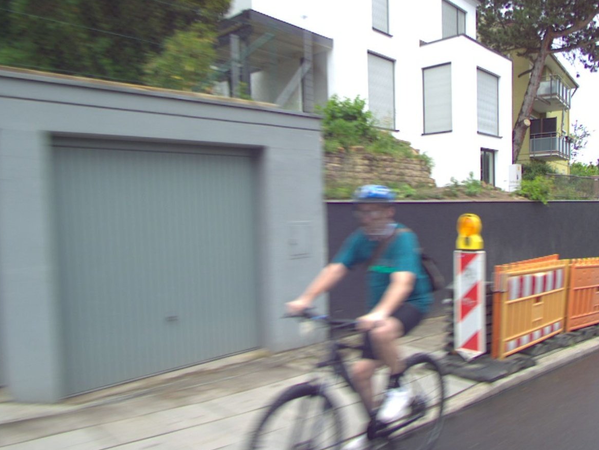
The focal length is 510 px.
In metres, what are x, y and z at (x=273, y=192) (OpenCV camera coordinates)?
(-0.31, -0.38, 6.34)

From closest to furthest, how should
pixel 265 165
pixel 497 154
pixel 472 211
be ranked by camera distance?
pixel 265 165 < pixel 472 211 < pixel 497 154

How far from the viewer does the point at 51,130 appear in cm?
468

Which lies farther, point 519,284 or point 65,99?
point 519,284

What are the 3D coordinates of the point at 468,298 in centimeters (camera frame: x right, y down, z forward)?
(177, 74, 533)

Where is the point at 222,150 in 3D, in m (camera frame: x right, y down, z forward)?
(-0.91, -0.85, 6.15)

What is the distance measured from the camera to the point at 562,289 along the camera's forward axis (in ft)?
22.4

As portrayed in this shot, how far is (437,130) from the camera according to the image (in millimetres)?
18661

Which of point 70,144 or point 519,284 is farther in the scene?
point 519,284

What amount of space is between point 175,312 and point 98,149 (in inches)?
73.2

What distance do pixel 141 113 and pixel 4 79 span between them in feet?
3.91

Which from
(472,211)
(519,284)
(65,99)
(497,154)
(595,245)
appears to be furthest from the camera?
(497,154)

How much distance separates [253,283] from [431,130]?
1403 cm

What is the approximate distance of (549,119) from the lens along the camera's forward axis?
2608cm

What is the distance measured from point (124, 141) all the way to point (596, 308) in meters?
6.94

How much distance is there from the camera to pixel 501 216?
9996 millimetres

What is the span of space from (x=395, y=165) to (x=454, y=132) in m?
7.14

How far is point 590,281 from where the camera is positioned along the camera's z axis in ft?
24.1

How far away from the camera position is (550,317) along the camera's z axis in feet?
21.5

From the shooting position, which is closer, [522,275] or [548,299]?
[522,275]

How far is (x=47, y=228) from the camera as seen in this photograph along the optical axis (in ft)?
16.0

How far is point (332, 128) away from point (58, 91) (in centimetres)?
730

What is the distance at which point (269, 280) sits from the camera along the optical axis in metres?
6.42
